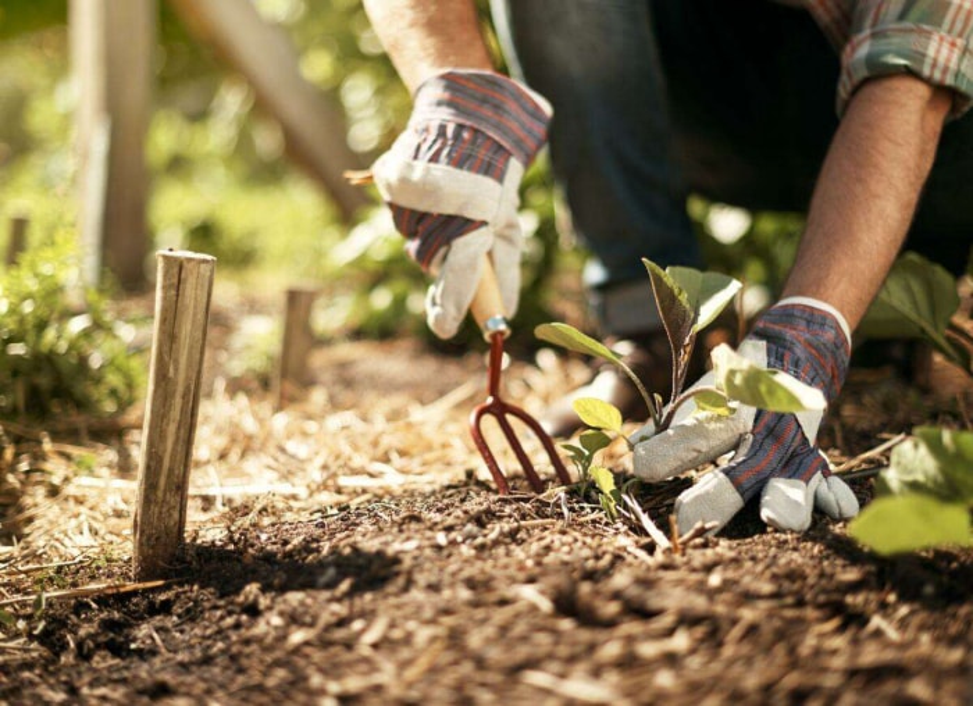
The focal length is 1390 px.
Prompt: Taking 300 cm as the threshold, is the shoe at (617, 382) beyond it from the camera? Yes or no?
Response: No

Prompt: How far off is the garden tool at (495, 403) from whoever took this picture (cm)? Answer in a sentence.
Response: The estimated depth of the garden tool at (495, 403) from the camera is 109.0 cm.

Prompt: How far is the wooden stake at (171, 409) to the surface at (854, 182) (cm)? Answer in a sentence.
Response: The direct distance between the wooden stake at (171, 409) and the surface at (854, 182) works out to 53.6 cm.

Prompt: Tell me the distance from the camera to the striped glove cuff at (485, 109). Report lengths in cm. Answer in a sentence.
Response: In camera coordinates, the striped glove cuff at (485, 109) has a depth of 109.9 cm.

